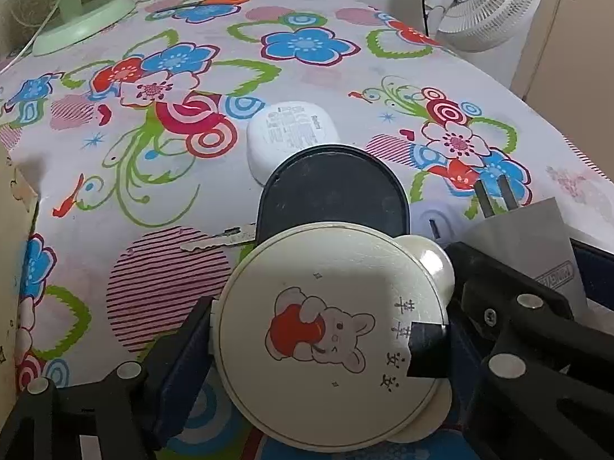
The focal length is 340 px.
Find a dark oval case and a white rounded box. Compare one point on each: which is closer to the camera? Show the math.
Dark oval case: at (331, 190), depth ≈ 12.6 cm
White rounded box: at (286, 136), depth ≈ 15.6 cm
Compare the depths: 12.6 < 15.6
Closer to the camera: dark oval case
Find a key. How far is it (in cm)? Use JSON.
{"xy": [217, 239], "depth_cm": 14.2}
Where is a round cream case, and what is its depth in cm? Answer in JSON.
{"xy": [327, 335], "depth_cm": 9.8}
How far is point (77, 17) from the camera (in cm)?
33.1
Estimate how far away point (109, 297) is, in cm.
12.2
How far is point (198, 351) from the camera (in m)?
0.09
